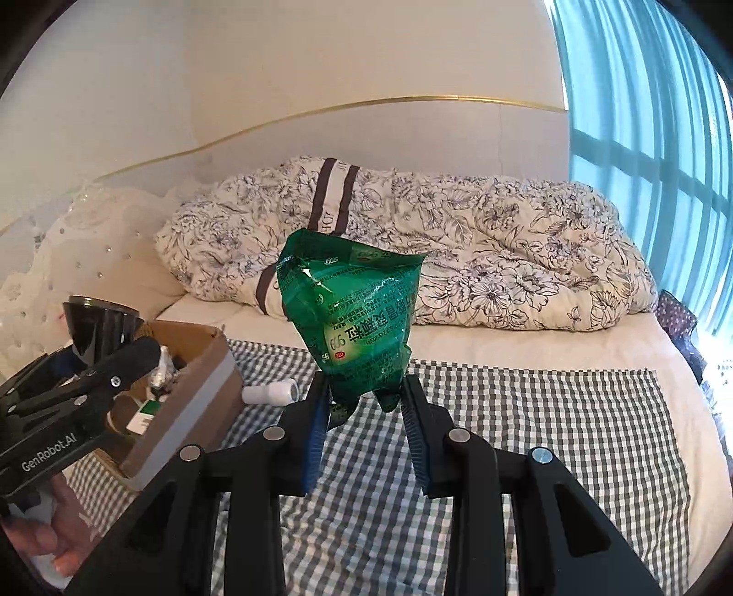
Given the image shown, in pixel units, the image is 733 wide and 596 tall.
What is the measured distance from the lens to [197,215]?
83.4 cm

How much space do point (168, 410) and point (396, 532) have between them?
0.308 metres

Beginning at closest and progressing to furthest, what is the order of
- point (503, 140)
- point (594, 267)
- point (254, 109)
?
1. point (594, 267)
2. point (503, 140)
3. point (254, 109)

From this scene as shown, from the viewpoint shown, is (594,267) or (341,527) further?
(594,267)

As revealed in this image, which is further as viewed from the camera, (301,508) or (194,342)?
(194,342)

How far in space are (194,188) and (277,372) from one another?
1.473 m

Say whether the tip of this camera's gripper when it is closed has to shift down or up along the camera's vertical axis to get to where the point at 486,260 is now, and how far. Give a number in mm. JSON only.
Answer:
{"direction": "up", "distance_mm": 151}

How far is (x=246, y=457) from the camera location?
2.50 inches

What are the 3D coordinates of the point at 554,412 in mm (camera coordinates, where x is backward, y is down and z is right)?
(-347, 162, 293)

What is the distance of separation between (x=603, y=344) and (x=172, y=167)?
2027 mm

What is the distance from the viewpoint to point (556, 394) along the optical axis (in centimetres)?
37.5

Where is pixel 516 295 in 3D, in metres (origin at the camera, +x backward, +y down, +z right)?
(-0.523, -0.025, 0.308)

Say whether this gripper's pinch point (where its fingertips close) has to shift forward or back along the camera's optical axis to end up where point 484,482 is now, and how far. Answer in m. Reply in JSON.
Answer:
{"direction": "back", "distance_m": 0.075}

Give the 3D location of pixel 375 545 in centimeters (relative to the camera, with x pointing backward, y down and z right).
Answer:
(-23.8, 27.0, 1.1)

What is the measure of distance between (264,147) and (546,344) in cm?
151.1

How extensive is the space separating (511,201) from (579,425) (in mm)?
616

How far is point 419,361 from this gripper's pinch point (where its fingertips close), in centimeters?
38.3

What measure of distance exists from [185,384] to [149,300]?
68.1 centimetres

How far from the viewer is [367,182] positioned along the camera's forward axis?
94.3 centimetres

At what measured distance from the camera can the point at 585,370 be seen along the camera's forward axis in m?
0.389

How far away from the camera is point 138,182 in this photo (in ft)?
3.359

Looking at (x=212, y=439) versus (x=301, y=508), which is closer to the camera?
(x=301, y=508)

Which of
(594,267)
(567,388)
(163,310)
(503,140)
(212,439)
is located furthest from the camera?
(503,140)

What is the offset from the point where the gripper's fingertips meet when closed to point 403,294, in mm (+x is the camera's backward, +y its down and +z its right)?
(34, -41, 12)

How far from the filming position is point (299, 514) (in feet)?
0.910

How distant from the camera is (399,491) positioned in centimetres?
29.8

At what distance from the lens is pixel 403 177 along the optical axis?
974mm
